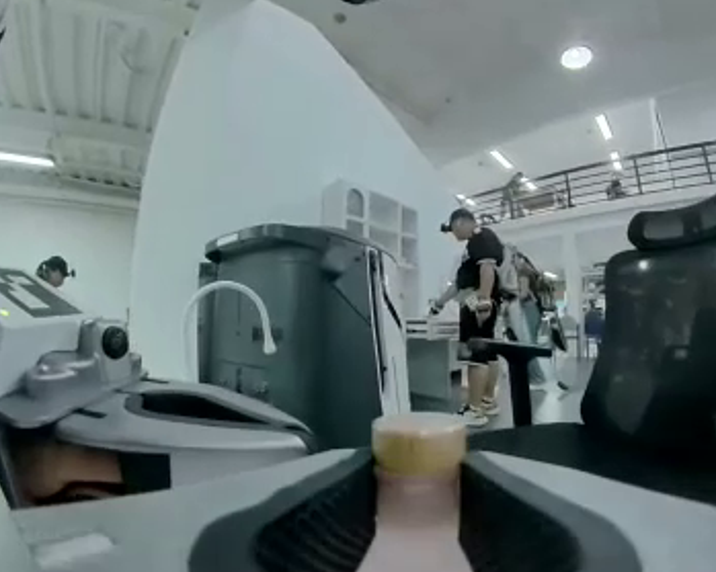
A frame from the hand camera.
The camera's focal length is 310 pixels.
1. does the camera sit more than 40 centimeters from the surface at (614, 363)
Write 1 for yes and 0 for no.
1
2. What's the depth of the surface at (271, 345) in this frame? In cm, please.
77 centimeters
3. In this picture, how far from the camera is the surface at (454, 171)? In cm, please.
782 centimeters
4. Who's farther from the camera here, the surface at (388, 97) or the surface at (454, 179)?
the surface at (454, 179)
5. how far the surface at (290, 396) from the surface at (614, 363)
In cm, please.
92 centimeters
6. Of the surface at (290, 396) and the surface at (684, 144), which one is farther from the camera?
the surface at (684, 144)
